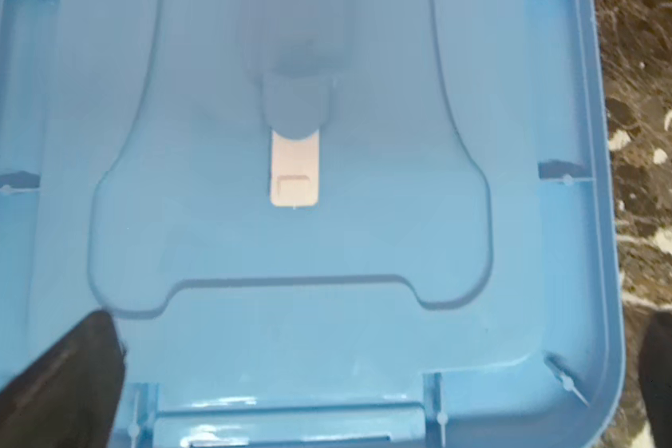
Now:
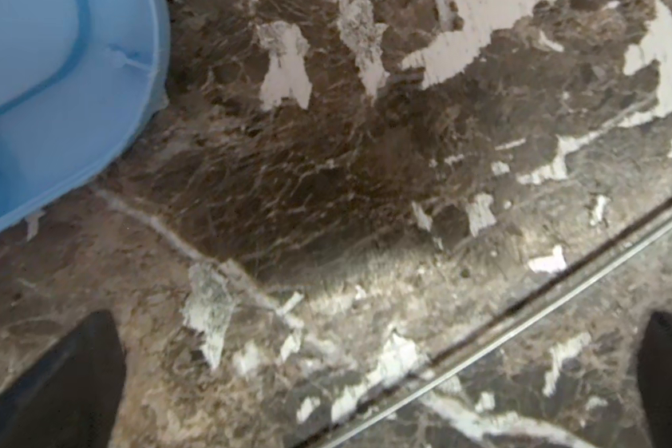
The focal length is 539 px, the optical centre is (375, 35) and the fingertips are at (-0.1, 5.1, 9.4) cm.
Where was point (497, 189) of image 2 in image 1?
out of view
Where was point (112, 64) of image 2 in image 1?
[550, 376]
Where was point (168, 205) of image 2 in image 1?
out of view
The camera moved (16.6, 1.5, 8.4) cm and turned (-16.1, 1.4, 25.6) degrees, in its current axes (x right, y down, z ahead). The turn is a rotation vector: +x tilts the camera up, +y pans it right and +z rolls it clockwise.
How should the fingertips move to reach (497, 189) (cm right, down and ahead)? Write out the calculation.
In image 1: out of view, so can't triangulate
Estimated depth ≈ 15.1 cm
Right of the camera ≈ 3.4 cm
Down from the camera ≈ 4.0 cm
From the fingertips = (right, down, depth) - fingertips = (3.4, 4.0, 15.1) - (-0.1, 5.1, 9.4) = (3.5, -1.1, 5.7) cm
Would closing now pinch that exact spot? no
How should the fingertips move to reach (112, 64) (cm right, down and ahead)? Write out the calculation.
In image 1: (550, 376)
Lens distortion: small
With the camera's turn undone = (550, 376) rotated by (16.1, -1.4, -25.6) degrees = (604, 104)
Parallax in x = 604 - 112 = 492 px
Pixels from centre = 604 - 375 = 229 px
Depth = (focal length × move right - pixels from centre × move ahead) / parallax = (539 × 16.6 - 229 × 8.4) / 492 = (8947.4 - 1923.6) / 492 = 7023.8 / 492 = 14.3 cm
Right of the camera = (x - centre x) × depth / focal length = (112 - 375) × 14.3 / 539 = -7.0 cm
Down from the camera = (y - centre y) × depth / focal length = (64 - 35) × 14.3 / 539 = 0.8 cm
From the fingertips = (right, down, depth) - fingertips = (-7.0, 0.8, 14.3) - (-0.1, 5.1, 9.4) = (-6.9, -4.3, 4.9) cm
Would closing now pinch that exact spot? no
